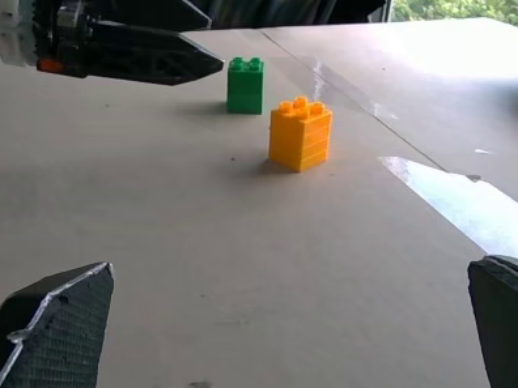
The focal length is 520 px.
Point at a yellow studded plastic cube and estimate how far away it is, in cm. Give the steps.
Position in the image: (301, 124)
Edges: (297, 170), (303, 97)
Size in pixels = √((303 − 297)² + (170 − 97)²) = 73 px
Physical size ≈ 5.3 cm
Depth = focal length × physical size ÷ size in pixels = 520 × 5.3 ÷ 73 = 37.8 cm
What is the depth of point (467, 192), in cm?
34.2
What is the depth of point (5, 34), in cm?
29.0
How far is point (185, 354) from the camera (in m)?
0.220
